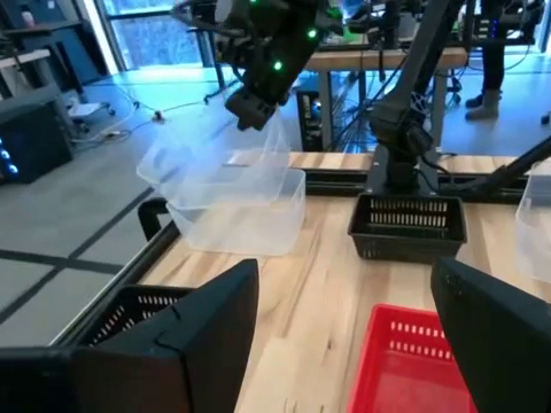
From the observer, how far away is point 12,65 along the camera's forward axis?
10.757 ft

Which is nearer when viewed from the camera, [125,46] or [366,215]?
[366,215]

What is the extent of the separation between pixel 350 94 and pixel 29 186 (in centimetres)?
264.8

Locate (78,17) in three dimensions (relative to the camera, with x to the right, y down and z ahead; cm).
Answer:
(-217.7, -210.3, 434.5)

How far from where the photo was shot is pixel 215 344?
73mm

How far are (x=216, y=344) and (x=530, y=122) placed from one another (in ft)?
11.655

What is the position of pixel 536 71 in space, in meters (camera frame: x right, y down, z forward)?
(2.976, -1.542, 3.958)

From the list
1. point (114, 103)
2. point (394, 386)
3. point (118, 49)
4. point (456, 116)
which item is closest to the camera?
point (394, 386)

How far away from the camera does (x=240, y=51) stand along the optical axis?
1.552 ft

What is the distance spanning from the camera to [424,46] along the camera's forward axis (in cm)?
55.7

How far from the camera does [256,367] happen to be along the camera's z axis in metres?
0.414

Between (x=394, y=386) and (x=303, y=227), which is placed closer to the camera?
(x=394, y=386)

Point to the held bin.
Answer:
(202, 155)

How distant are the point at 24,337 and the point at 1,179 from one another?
204.2 cm

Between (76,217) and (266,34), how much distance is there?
2517mm

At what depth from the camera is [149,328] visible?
67 mm

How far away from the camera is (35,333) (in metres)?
1.715

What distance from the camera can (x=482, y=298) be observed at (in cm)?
7.5
